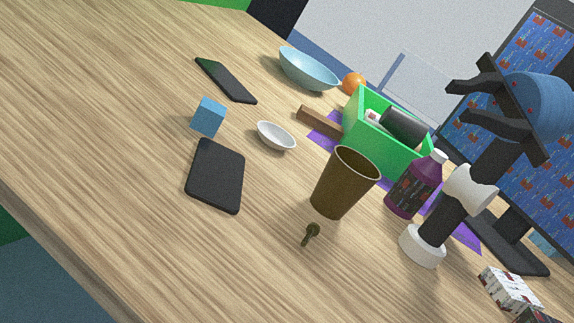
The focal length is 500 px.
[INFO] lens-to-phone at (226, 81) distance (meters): 0.991
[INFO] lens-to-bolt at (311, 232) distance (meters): 0.677
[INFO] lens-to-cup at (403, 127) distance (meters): 1.057
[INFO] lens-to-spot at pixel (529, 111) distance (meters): 0.475
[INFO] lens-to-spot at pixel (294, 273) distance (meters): 0.607
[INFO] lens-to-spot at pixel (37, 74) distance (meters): 0.671
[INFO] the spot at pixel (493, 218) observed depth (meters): 1.159
